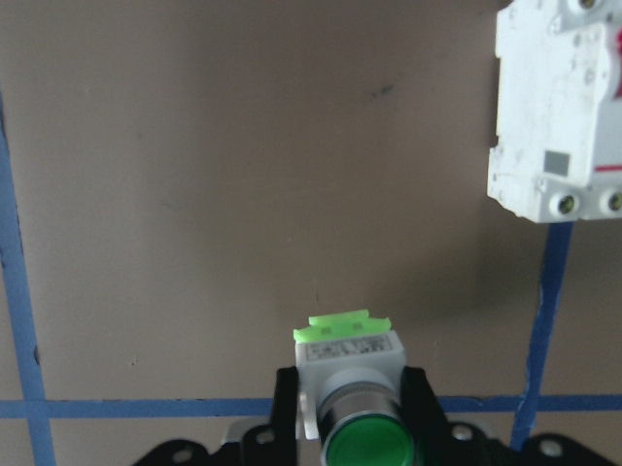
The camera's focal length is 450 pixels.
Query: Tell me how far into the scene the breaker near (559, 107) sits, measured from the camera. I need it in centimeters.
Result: 14.6 centimeters
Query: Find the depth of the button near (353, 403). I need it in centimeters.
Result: 13.1 centimeters
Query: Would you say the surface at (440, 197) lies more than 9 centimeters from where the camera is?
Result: yep
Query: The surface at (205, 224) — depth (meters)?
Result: 0.194 meters
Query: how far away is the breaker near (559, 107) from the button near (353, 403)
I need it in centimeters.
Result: 11.5 centimeters
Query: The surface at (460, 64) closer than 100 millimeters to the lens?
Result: nope
